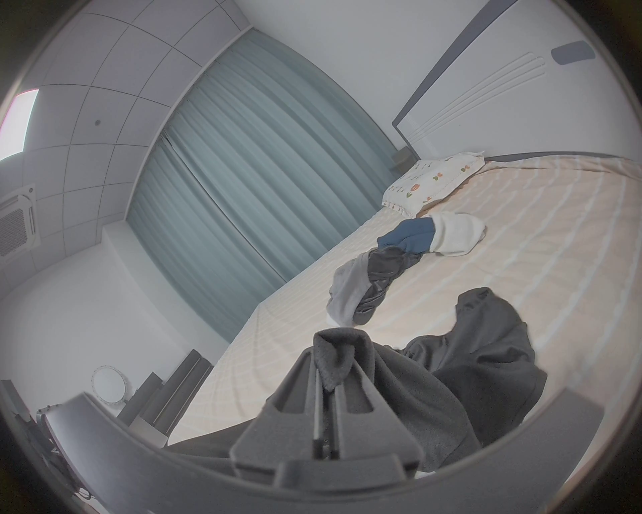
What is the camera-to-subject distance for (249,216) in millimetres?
1678

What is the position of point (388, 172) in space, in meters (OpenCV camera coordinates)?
(0.626, -0.779, 1.428)

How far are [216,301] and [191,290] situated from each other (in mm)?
460

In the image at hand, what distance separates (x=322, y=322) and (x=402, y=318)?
30.0 centimetres

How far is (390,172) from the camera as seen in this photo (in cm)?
142.9

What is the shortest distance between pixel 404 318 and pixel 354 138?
62.03 inches

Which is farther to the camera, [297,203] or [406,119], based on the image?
[297,203]

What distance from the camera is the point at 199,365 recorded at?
1850 millimetres

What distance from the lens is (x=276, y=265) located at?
1.83 metres

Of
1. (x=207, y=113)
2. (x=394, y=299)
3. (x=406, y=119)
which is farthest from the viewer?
(x=207, y=113)

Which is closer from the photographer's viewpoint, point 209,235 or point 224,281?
point 209,235

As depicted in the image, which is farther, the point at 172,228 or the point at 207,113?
the point at 172,228

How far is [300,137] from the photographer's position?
4.536 feet

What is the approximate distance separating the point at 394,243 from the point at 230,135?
6.164 ft

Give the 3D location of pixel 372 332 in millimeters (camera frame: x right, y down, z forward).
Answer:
(125, 177, 380)

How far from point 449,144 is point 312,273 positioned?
1.14 meters

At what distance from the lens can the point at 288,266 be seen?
1.83 meters

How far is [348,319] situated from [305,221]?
1.34 meters

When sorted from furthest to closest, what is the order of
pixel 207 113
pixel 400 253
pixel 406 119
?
pixel 207 113 → pixel 406 119 → pixel 400 253

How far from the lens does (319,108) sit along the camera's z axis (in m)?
1.28

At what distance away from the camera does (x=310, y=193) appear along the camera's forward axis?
155.3cm

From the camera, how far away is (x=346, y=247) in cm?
111.8

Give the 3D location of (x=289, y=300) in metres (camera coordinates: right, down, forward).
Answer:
(-0.194, 0.270, 1.076)
